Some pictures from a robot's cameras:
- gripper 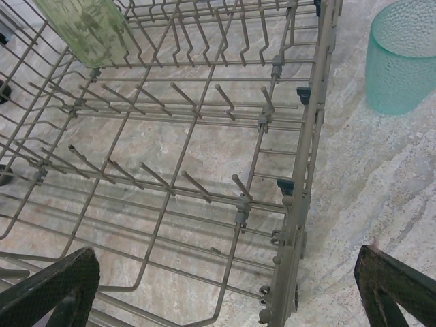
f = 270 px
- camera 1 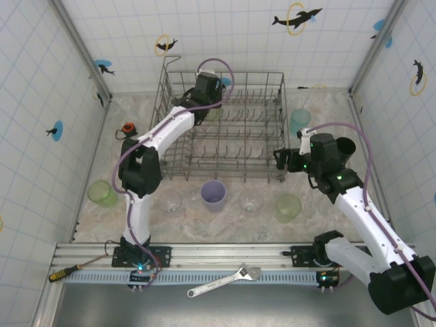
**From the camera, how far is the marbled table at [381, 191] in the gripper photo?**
10.6 inches.

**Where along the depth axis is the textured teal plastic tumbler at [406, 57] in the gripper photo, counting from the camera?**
8.5 inches.

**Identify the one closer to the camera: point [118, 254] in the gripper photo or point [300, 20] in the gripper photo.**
Point [118, 254] in the gripper photo.

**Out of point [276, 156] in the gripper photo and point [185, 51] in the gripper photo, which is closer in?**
Point [276, 156] in the gripper photo.

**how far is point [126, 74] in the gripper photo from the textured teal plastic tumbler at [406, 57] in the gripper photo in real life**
16.4 inches.

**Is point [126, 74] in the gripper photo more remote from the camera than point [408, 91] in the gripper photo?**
Yes.

